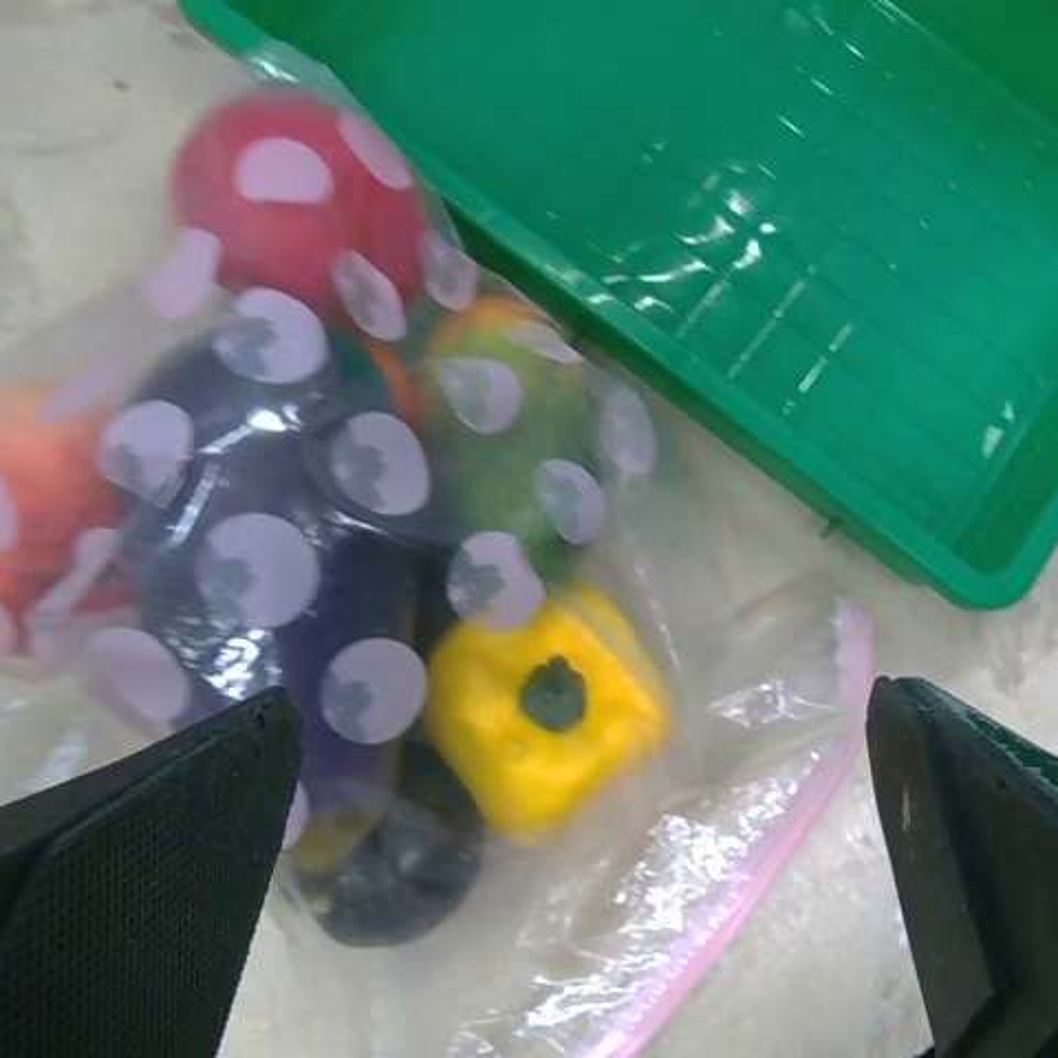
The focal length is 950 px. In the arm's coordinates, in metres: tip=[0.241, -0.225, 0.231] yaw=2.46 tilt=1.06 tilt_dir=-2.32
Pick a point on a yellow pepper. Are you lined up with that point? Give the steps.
Yellow pepper: pixel (547, 699)
Spot straight below the gripper: (562, 716)
Error right in the image: about -0.004 m
Error up in the image: about 0.005 m
Image right, in the arm's axes = (cos(yaw), sin(yaw)) = (cos(2.46), sin(2.46)) = (-0.777, 0.630)
Image up, in the arm's axes = (-sin(yaw), cos(yaw)) = (-0.630, -0.777)
Move = error right * image right + error up * image up = -0.004 * (-0.777, 0.630) + 0.005 * (-0.630, -0.777) = (0.000, -0.006) m
Target = tip + move = (0.241, -0.225) + (0.000, -0.006) = (0.241, -0.231) m
Distance to move = sqrt(0.000^2 + (-0.006)^2) = 0.006 m
Lined up (within 0.02 m)? 0.006 < 0.02, so yes
